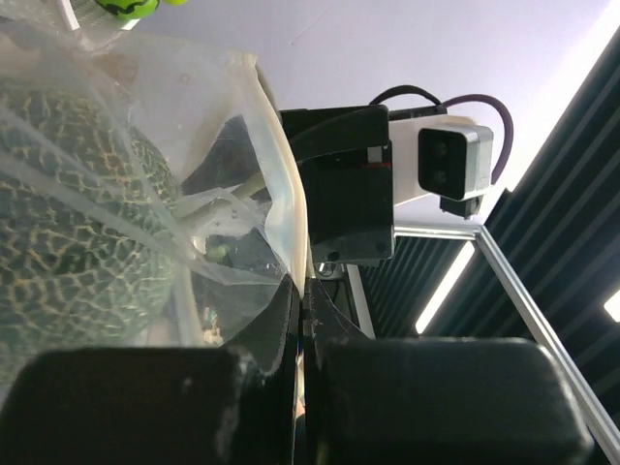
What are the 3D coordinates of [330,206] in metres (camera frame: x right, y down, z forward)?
(0.013, -0.018, 0.252)

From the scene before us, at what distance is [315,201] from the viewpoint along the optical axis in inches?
9.94

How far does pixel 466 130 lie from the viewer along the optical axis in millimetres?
228

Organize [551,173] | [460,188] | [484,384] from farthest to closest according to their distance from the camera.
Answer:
[551,173] → [460,188] → [484,384]

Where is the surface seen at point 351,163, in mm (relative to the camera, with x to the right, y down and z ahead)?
(26, -46, 245)

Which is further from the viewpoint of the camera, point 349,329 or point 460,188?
point 460,188

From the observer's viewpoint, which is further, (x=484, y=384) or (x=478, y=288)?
(x=478, y=288)

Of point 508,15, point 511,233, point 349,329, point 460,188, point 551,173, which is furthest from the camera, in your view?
point 511,233

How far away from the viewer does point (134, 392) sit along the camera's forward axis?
31mm

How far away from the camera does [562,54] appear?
77.4 cm

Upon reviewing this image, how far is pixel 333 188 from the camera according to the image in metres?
0.25

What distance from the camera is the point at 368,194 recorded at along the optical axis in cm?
24.8

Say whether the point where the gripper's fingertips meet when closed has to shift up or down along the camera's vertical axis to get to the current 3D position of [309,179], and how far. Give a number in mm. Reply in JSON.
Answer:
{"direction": "up", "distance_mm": 54}

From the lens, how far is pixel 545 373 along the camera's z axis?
3.3cm

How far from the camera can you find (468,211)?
0.24 m

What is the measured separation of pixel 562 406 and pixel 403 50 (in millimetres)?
813

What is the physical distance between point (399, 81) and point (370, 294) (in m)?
2.46

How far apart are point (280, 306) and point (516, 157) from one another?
39.57 inches

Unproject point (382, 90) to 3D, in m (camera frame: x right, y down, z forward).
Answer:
(0.147, -0.298, 0.784)

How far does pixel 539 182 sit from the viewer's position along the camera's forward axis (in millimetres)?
1251

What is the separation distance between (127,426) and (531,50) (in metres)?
0.95

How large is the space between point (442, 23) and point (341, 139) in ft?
2.10

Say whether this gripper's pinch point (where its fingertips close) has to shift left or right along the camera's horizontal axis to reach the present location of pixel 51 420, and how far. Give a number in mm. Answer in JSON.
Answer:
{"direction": "left", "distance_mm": 17}

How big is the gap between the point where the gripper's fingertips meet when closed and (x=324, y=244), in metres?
0.10

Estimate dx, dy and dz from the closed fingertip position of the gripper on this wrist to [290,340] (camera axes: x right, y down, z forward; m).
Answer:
(-0.001, 0.005, -0.066)

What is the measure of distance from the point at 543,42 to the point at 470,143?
73.5 centimetres
